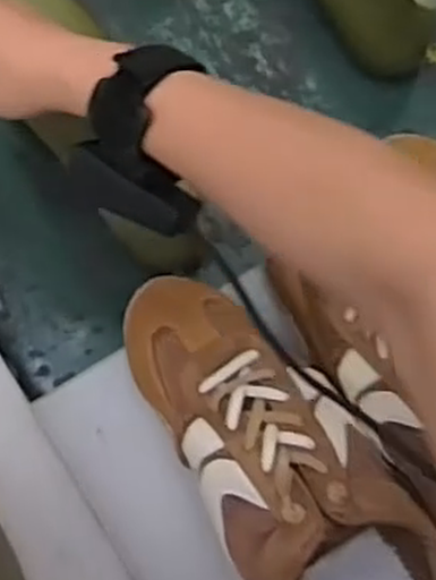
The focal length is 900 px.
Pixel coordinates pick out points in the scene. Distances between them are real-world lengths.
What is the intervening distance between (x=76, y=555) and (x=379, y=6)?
0.403 meters

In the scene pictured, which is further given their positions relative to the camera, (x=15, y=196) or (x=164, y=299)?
(x=15, y=196)

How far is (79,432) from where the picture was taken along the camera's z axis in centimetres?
52.9

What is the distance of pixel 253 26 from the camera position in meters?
0.671

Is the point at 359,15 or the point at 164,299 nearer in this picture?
the point at 164,299

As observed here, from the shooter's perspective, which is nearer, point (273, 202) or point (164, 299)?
point (273, 202)

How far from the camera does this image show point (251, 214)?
1.276 feet

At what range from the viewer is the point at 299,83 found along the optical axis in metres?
0.656

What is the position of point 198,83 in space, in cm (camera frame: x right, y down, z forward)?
(-0.9, -9.5, 40.7)

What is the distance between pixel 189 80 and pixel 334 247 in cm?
10.7

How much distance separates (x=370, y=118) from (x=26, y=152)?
25.1cm

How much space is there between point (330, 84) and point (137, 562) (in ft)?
1.176

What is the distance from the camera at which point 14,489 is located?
0.512m

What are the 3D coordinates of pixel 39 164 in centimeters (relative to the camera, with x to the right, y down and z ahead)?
(-12.5, -8.8, 61.5)

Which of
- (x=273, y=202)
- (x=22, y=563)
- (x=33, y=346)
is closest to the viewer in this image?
(x=273, y=202)

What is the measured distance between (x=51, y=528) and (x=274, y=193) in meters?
0.251

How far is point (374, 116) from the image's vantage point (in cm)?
66.0

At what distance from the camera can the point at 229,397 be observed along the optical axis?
491 mm

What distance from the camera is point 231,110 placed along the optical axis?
39.1 centimetres

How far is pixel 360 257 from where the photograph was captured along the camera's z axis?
356mm

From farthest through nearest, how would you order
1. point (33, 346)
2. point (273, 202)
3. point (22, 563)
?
point (33, 346) → point (22, 563) → point (273, 202)

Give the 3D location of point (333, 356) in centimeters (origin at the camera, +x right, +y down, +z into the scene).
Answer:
(6.4, 3.7, 51.2)

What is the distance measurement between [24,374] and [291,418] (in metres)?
0.195
